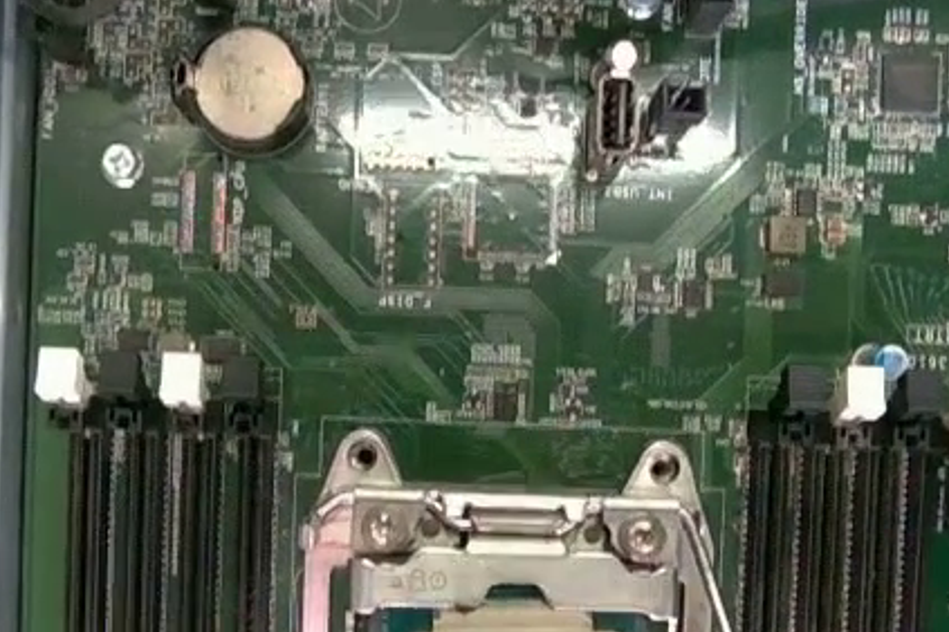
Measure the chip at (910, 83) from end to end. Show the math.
True span ≈ 1.2 cm
Edges: (910, 50), (910, 113)
Apparent span = 113 - 50 = 63 px
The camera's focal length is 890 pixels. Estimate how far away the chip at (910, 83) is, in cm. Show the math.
Depth = focal length * true span / apparent span = 890 * 1.2 / 63 = 17.0 cm
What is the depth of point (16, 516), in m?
0.16
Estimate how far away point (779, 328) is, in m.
0.17
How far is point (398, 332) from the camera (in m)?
0.17
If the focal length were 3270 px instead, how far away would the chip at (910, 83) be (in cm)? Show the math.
Depth = focal length * true span / apparent span = 3270 * 1.2 / 63 = 62.3 cm
